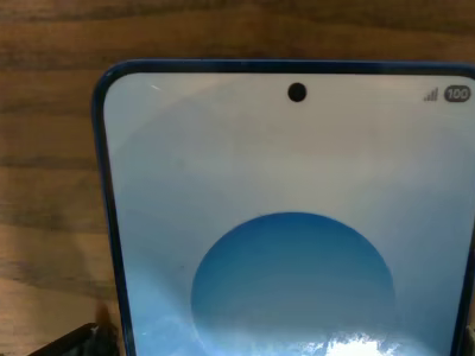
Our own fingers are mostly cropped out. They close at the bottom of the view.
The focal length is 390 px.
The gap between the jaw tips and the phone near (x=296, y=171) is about 0.047 meters.
